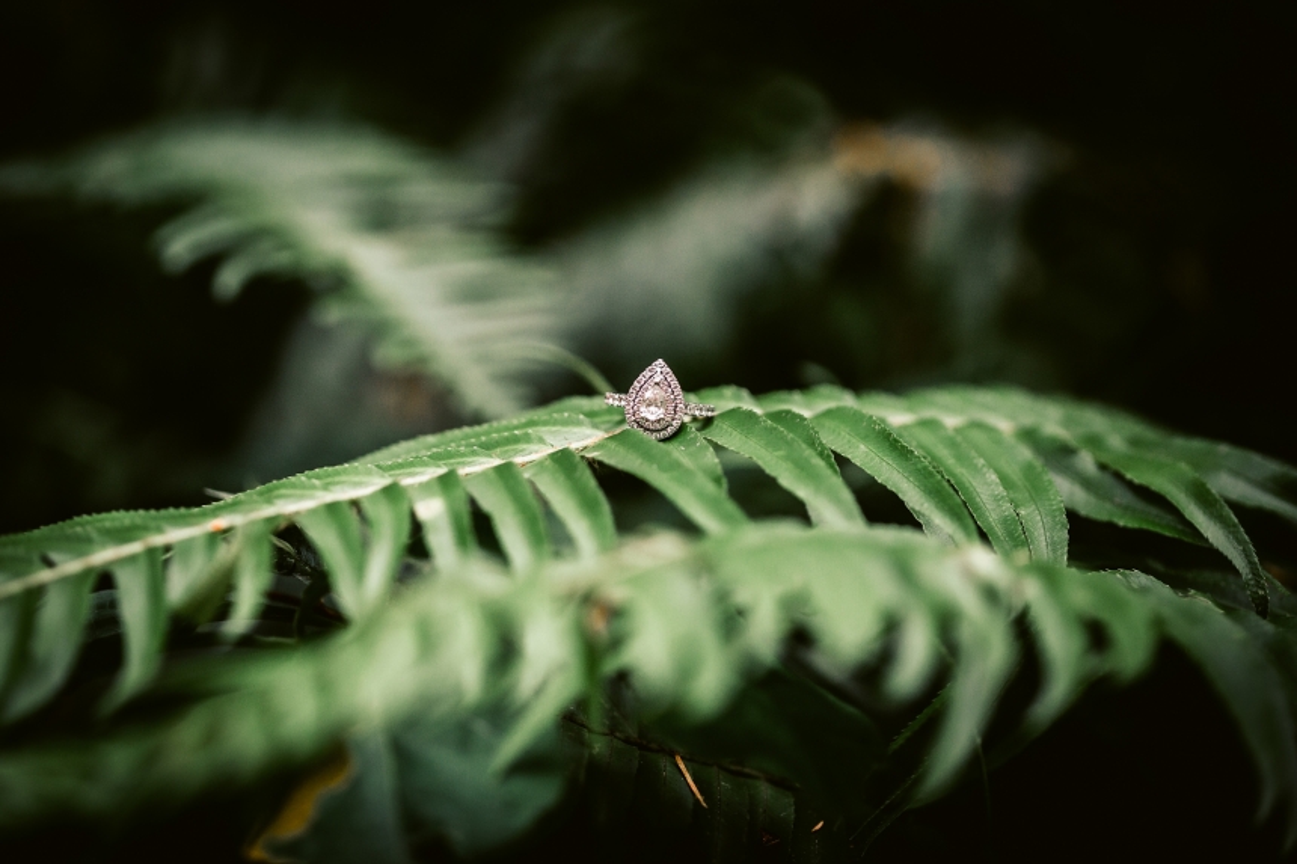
(1) Tell me how far into the scene the silver ring setting sits, measured from the camera. No need to be exact. Tell me briefly.
Solution: Somewhere near 14 centimeters.
